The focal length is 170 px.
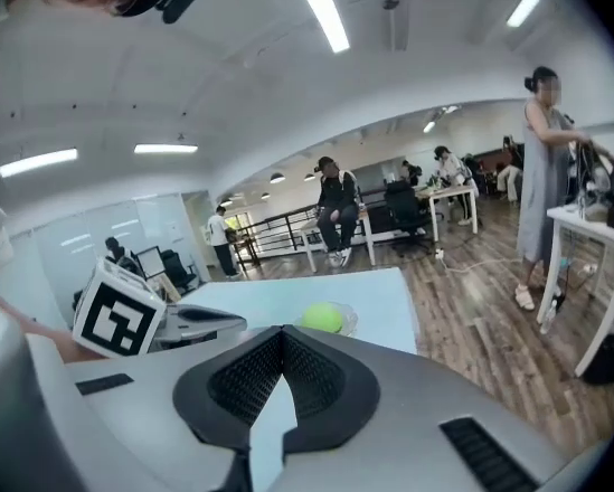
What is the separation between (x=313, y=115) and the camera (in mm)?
2687

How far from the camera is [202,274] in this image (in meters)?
3.67

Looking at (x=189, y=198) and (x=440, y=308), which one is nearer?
(x=440, y=308)

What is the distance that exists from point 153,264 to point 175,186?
2.22 metres

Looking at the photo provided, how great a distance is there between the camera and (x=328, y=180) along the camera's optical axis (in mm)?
2201

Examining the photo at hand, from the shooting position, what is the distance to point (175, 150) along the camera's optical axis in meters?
2.25

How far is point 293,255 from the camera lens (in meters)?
3.95

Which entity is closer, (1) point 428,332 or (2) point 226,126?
(1) point 428,332

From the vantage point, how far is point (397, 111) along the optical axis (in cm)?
221.5

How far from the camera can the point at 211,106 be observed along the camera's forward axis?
247.0 cm

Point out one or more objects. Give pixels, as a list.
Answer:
- cabbage (322, 317)

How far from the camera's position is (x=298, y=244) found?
4.33m

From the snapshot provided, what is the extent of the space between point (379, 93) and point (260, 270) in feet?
13.56

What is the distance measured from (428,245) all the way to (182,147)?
446.1cm

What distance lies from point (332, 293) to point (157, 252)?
2.93m

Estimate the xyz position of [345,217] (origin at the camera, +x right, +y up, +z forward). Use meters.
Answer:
(0.477, 0.353, 2.084)

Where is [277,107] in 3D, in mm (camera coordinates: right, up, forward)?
(-524, 2791, 2785)
